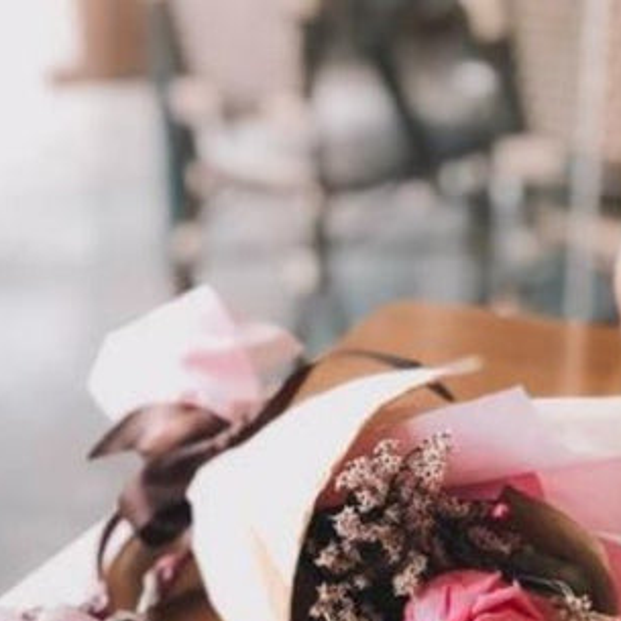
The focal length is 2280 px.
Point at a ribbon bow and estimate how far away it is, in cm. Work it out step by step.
Pixel: (188, 412)
Opposite edges: (110, 599), (237, 322)
Apparent size = sqrt((237 - 110)^2 + (599 - 322)^2) = 305 px
Real size: about 10.9 cm
Depth = focal length * real size / apparent size = 2280 * 10.9 / 305 = 81.5 cm
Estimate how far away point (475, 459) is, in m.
0.70
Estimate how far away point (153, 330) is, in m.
0.83
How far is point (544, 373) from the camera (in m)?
0.99
